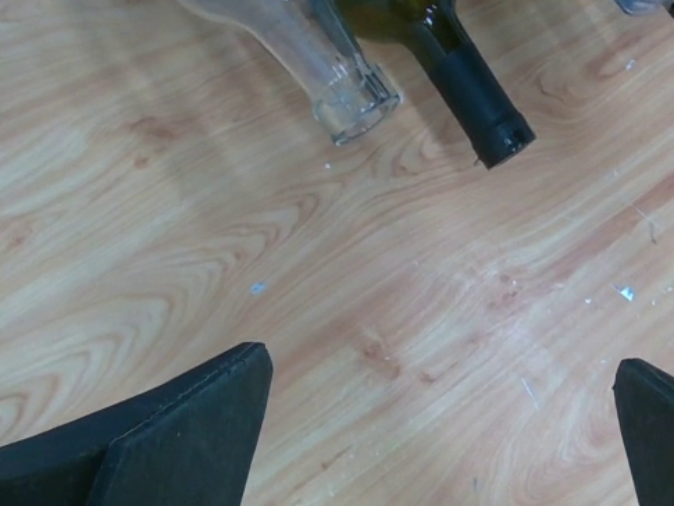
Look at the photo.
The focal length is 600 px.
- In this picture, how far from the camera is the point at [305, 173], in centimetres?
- around 36.7 cm
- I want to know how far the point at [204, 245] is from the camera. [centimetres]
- around 35.6 cm
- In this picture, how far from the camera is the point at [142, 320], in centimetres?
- around 34.7 cm
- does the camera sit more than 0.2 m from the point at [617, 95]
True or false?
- true
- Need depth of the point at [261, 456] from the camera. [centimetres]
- around 33.9 cm
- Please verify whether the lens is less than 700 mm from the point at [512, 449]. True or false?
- true
